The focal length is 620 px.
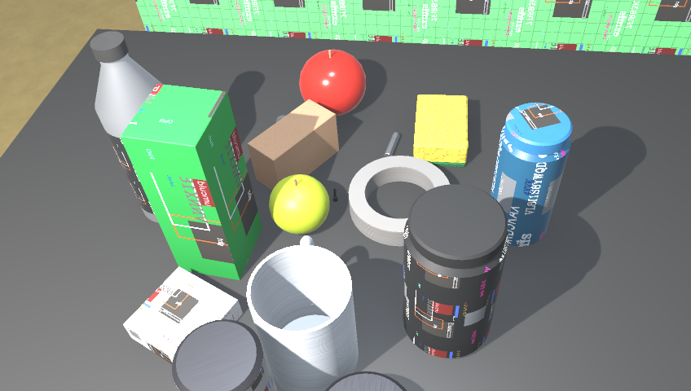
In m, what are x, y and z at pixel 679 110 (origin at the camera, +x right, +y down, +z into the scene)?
(0.411, -0.105, 0.765)

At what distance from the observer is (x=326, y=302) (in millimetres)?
578

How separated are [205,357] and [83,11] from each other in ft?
7.201

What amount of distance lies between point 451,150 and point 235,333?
0.353 m

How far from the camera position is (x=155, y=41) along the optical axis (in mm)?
938

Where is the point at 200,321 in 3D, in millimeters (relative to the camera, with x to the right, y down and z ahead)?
(-135, 117, 576)

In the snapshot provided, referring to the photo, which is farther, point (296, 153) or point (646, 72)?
point (646, 72)

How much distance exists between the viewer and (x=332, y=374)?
0.527 m

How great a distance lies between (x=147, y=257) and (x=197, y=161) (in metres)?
0.203

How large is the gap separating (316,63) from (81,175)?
12.43 inches

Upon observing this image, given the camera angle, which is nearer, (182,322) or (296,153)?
(182,322)

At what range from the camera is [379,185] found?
71.0 cm

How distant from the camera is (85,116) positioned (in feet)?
2.717

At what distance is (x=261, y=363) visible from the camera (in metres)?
0.444

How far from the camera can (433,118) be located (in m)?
0.735

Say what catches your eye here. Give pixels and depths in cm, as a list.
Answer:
- jar (452, 269): 46.3 cm
- mug (305, 303): 58.3 cm
- box (294, 144): 68.1 cm

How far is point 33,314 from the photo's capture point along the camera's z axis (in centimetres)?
62.4

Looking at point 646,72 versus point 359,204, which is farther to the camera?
point 646,72
